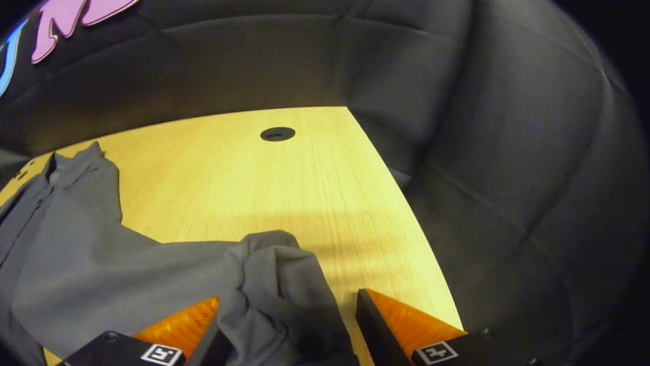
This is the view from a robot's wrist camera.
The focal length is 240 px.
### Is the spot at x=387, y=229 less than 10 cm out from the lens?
nope

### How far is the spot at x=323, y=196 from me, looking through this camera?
about 24.4 cm

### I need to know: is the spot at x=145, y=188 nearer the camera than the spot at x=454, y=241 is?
yep

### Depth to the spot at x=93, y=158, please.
about 28.6 cm

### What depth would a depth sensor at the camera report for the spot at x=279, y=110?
about 46.0 cm

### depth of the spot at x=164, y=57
about 30.7 cm

